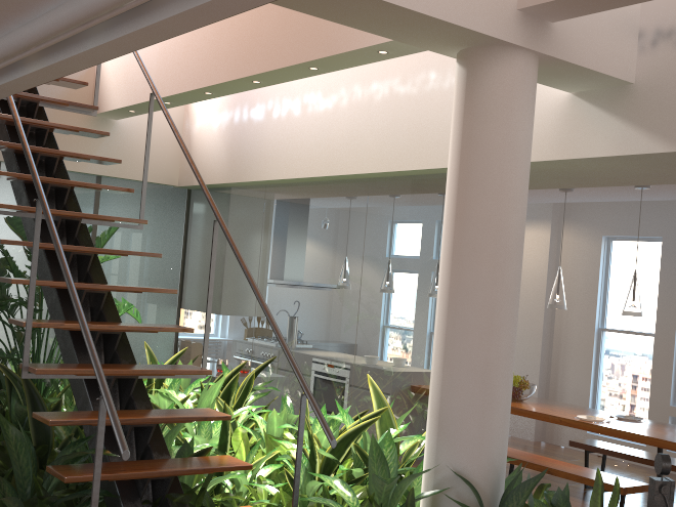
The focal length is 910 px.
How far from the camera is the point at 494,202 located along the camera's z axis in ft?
11.4

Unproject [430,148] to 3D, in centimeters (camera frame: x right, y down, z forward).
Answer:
(50, -57, 493)

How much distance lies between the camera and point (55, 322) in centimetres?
385

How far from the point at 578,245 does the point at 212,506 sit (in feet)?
23.3

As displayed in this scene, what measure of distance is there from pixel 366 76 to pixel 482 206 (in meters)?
2.20

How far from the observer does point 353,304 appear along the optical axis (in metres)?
5.60

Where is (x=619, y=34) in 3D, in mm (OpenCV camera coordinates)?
(1189, -927, 3827)

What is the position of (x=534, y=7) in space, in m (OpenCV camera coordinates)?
(0.74, -0.92, 3.41)

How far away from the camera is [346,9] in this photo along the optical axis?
3.21 m

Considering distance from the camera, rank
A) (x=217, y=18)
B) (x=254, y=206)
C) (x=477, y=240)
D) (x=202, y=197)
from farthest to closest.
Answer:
(x=202, y=197) > (x=254, y=206) > (x=477, y=240) > (x=217, y=18)

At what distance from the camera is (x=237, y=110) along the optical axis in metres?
6.68

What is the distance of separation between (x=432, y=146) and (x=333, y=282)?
128 centimetres

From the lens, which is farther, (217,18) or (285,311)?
(285,311)

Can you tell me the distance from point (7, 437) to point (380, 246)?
2.58 m

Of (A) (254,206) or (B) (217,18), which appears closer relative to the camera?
(B) (217,18)

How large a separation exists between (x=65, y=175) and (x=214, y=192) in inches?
91.6

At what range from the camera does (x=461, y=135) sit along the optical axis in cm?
355

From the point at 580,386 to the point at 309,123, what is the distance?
5.31 meters

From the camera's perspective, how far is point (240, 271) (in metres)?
6.74

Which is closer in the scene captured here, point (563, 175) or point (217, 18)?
point (217, 18)

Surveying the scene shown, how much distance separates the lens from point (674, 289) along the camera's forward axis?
29.4ft

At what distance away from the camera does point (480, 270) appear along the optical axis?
347cm

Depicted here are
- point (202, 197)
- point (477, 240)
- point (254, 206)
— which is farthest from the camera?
point (202, 197)
